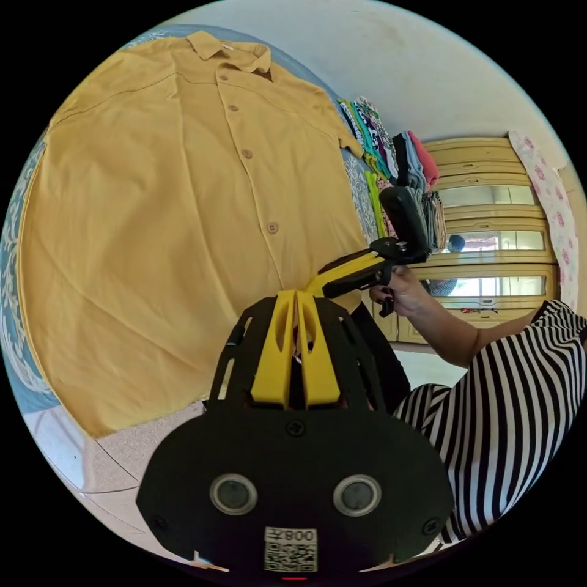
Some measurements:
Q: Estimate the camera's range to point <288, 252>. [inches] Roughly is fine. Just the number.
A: 9
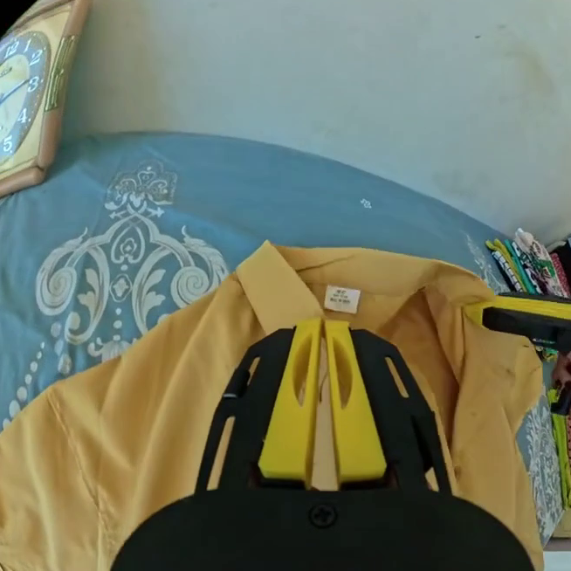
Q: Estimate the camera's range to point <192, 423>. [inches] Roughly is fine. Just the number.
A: 7
